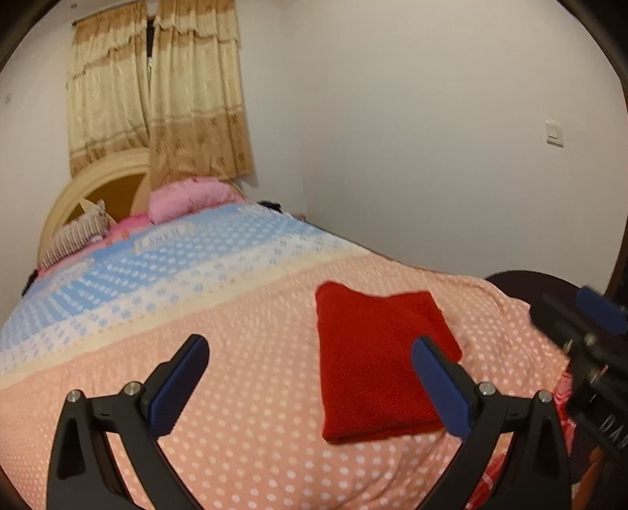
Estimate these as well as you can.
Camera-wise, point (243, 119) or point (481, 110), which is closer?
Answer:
point (481, 110)
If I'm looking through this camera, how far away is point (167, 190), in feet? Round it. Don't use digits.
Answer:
five feet
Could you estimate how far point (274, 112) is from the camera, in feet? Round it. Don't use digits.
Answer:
six feet
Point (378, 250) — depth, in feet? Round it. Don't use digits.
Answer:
six feet
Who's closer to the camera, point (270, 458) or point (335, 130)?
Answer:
point (270, 458)
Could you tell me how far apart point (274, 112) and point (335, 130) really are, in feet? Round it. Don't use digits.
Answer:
two feet
